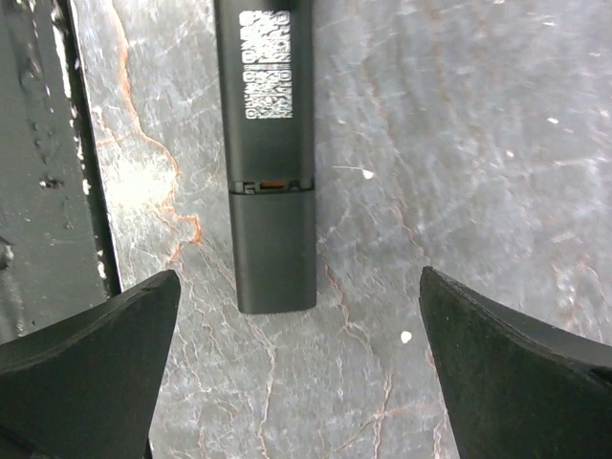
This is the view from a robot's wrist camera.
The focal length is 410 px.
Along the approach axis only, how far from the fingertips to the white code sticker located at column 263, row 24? About 82 millimeters, forward only.
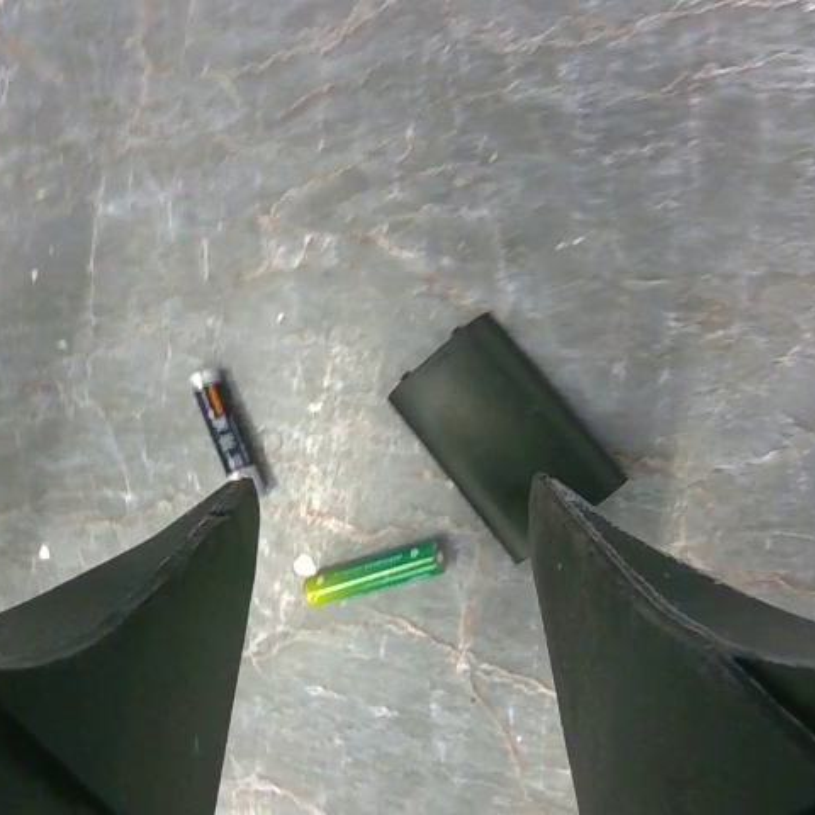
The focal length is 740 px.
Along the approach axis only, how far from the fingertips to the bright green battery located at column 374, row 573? About 18 millimeters, forward only.
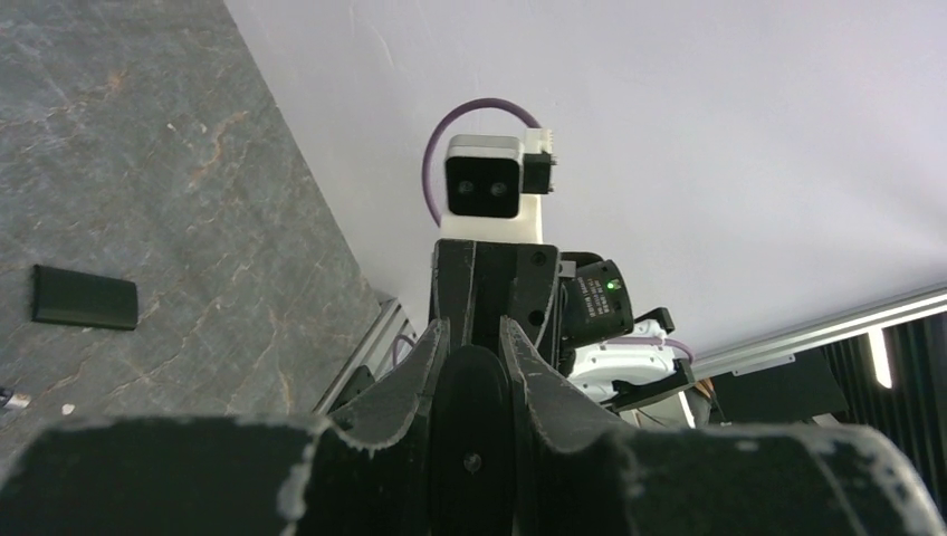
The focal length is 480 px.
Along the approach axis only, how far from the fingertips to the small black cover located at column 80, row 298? About 115 millimeters, forward only.
